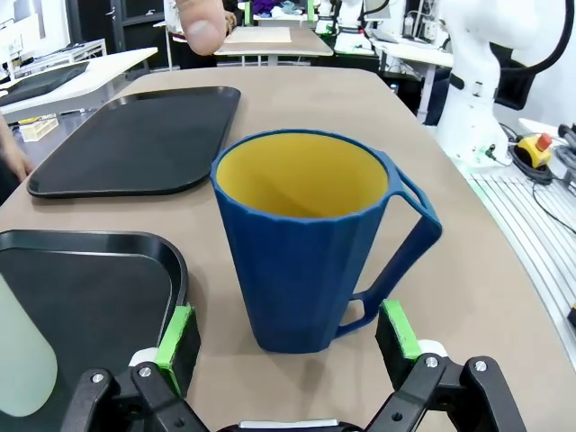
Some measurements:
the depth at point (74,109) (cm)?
81.6 centimetres
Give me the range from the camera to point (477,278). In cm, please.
24.1 centimetres
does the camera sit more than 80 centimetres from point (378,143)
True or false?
false
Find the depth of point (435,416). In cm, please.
15.8 centimetres
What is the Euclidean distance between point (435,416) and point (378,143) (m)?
0.349 metres
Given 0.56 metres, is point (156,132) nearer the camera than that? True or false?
true
